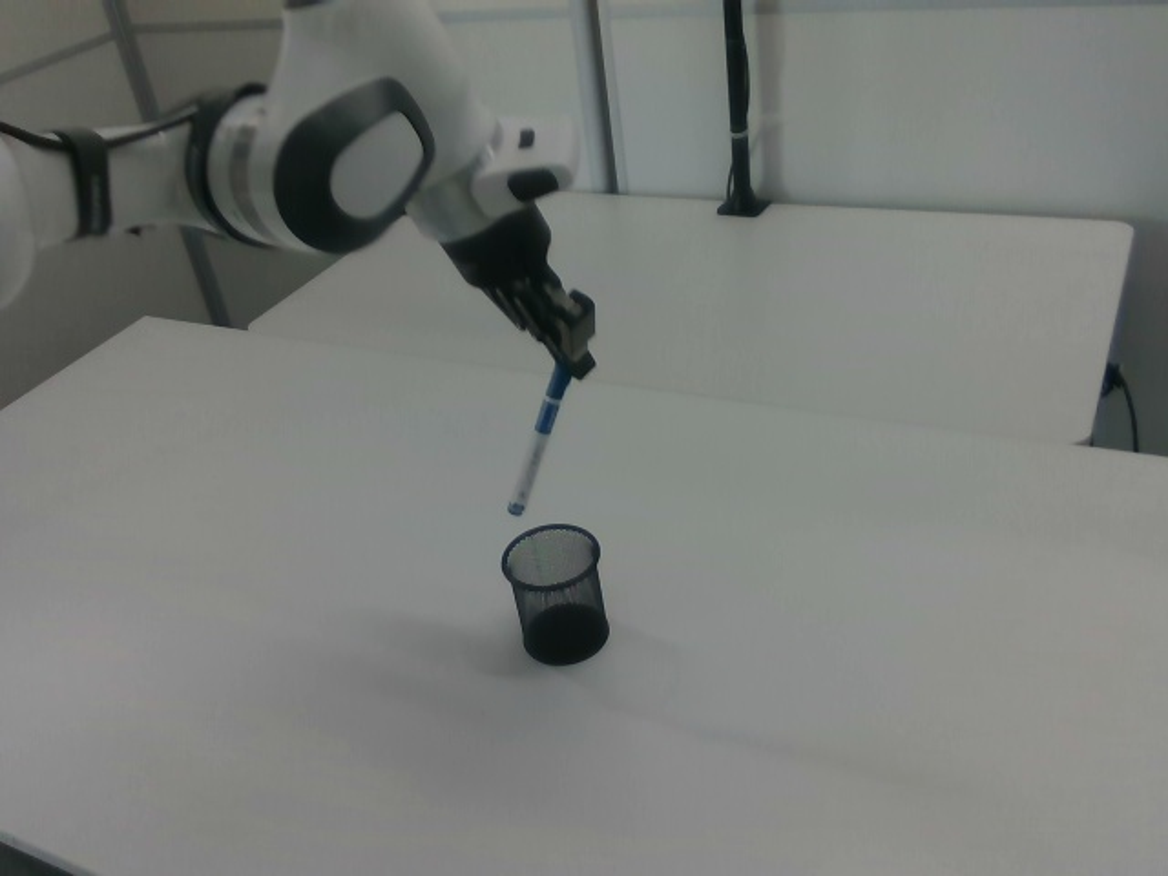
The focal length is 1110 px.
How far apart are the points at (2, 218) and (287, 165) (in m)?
0.17
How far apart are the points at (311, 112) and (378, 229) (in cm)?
8.0
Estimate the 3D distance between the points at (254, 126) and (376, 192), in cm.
8.0
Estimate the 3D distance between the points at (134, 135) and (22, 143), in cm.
8.0
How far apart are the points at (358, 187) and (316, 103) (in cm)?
5.3
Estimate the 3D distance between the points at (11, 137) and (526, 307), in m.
0.36
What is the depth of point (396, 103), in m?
0.66
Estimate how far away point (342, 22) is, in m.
0.65
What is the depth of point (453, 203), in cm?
74.0
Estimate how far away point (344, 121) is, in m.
0.64
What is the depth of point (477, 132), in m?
0.73
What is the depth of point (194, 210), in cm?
71.3
